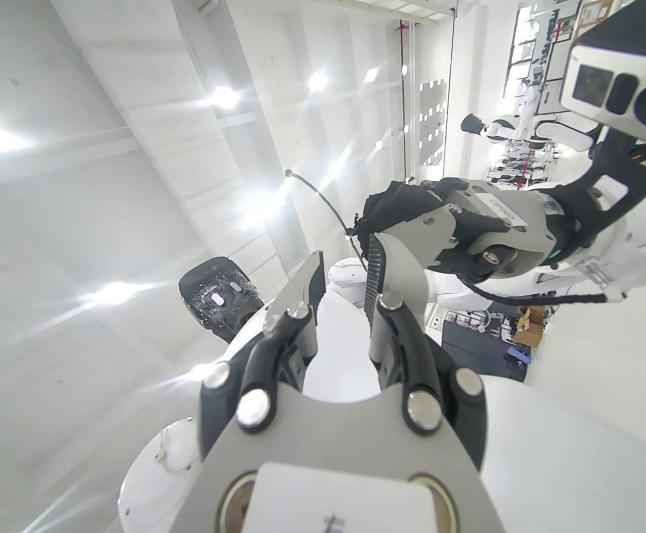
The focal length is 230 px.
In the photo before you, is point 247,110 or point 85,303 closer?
point 85,303

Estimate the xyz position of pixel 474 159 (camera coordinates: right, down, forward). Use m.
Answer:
(3.588, -2.426, 6.084)

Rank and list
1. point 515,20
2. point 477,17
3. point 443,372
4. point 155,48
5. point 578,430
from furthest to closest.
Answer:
point 477,17 → point 515,20 → point 155,48 → point 578,430 → point 443,372

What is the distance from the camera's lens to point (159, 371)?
147.22 inches

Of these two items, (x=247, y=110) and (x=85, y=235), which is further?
(x=247, y=110)

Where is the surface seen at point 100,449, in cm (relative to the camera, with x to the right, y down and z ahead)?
(-361.9, 299.8, 333.5)

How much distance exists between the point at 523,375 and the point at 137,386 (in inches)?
253.07

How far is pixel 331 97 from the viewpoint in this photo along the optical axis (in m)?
4.962

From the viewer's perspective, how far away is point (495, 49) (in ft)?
16.320

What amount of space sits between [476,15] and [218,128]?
6063 millimetres

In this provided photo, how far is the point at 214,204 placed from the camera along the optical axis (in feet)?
13.258

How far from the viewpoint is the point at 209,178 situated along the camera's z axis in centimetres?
387.3

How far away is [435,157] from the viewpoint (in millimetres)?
7006

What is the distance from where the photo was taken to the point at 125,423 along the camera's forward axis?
11.621ft

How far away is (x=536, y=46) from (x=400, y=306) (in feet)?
23.323

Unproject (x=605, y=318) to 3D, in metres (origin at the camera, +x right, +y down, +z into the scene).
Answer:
(2.354, 0.618, 2.011)

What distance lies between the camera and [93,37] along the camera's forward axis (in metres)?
2.542

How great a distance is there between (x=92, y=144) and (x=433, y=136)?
7.417 meters

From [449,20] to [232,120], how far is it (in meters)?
5.664

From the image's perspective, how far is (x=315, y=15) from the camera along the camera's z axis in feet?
14.117

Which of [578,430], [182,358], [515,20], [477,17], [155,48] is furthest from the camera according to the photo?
[477,17]

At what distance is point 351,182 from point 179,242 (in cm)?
404.2

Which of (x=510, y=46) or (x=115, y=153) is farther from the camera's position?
(x=510, y=46)
